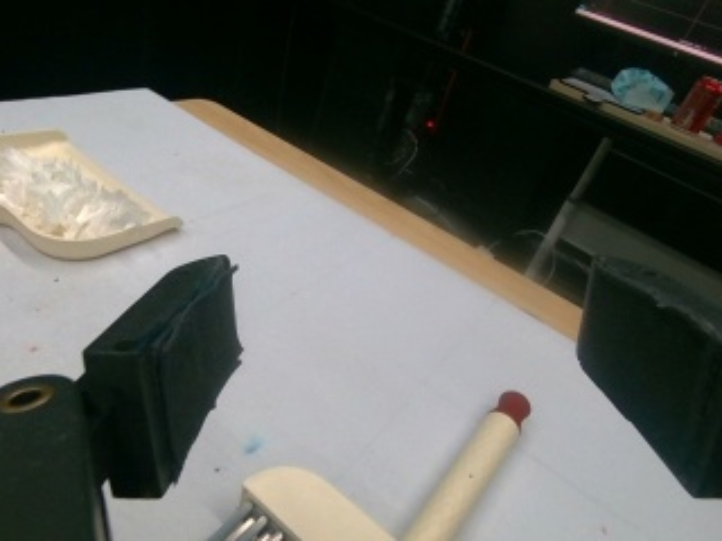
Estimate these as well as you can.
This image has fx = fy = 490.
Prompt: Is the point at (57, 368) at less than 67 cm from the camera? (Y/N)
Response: Y

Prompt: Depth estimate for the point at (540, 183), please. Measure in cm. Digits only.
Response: 173.2

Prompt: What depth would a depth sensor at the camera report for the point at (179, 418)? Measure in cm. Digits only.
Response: 7.3

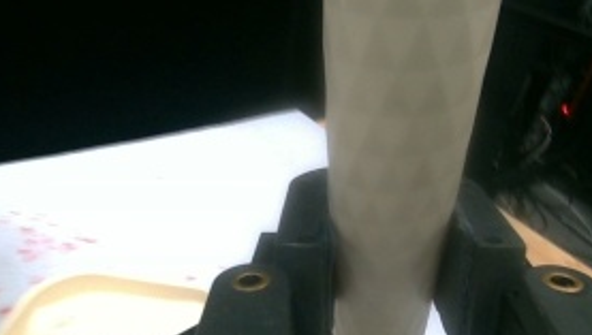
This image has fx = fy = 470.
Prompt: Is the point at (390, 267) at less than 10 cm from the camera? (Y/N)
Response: Y

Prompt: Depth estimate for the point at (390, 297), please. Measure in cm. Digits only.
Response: 8.8

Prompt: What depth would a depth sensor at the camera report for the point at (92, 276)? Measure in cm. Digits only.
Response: 30.2

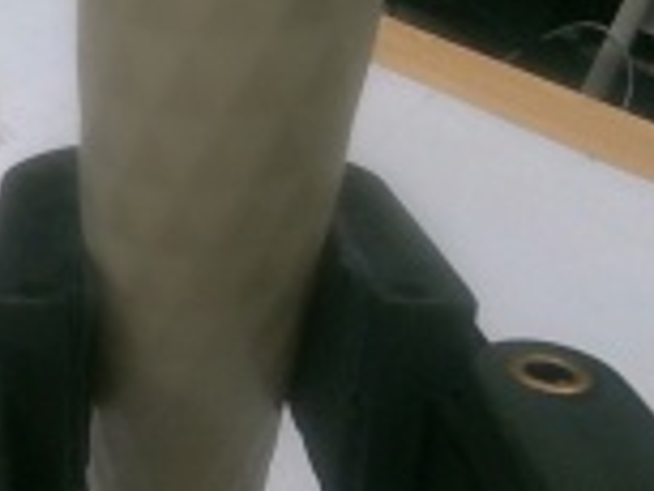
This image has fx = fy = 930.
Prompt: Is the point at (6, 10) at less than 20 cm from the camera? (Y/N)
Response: N

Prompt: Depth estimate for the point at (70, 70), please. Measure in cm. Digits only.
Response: 44.2

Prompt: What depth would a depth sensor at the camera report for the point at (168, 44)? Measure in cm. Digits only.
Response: 6.7

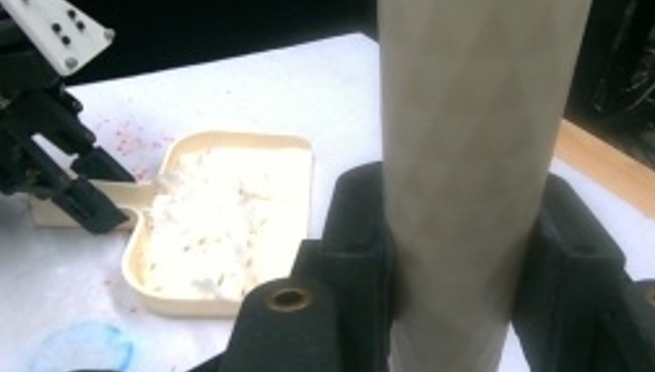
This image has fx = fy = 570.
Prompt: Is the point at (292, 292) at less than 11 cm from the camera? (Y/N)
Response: Y

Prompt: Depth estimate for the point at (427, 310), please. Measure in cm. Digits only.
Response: 9.0

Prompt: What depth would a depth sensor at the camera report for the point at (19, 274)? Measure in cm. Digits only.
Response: 35.4

